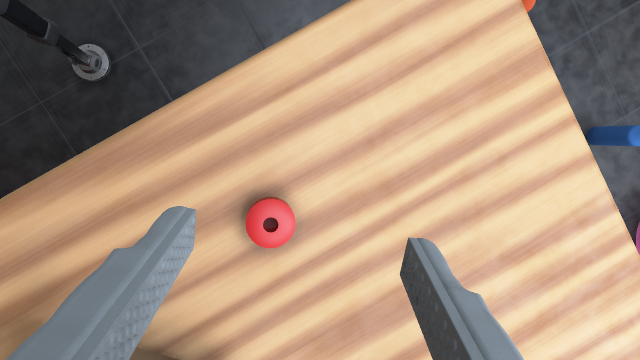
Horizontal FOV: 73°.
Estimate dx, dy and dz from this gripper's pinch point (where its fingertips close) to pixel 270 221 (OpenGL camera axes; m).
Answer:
(-0.046, -0.020, -0.295)

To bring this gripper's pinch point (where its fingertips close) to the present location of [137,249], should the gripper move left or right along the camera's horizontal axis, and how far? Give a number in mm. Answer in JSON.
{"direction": "left", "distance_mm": 45}

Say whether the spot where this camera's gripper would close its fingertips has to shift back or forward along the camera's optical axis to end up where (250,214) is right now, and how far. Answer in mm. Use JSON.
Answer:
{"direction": "forward", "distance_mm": 275}

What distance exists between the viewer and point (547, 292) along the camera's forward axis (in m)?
0.518

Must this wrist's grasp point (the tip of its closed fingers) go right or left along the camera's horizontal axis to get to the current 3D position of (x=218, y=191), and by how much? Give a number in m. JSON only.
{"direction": "left", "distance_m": 0.101}

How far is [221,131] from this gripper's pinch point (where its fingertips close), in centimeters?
31.0

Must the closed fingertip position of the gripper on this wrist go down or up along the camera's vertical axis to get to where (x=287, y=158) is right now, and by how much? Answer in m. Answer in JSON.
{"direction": "up", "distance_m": 0.047}

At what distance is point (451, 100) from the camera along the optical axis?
0.479 metres

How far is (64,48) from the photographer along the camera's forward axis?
0.973 meters

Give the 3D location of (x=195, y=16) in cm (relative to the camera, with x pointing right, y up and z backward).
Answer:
(-34.5, 45.3, -119.0)

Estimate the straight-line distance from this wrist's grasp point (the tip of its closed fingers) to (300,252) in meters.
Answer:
0.314

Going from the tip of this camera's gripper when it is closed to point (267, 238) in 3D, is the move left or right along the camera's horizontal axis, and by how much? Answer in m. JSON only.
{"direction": "left", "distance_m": 0.047}

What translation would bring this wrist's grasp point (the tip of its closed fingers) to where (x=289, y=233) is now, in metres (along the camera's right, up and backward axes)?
(-0.024, -0.032, -0.281)

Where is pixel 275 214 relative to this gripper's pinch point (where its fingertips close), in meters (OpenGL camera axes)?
(-0.038, -0.011, -0.275)

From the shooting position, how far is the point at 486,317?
0.118m

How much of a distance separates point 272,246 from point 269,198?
50 millimetres

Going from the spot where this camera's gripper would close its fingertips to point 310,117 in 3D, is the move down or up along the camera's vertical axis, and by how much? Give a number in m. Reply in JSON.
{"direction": "up", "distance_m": 0.091}

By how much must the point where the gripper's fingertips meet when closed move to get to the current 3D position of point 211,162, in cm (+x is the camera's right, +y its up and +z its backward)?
(-10.7, 4.3, -28.7)

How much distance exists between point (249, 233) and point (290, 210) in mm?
48

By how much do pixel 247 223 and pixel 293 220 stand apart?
47 mm
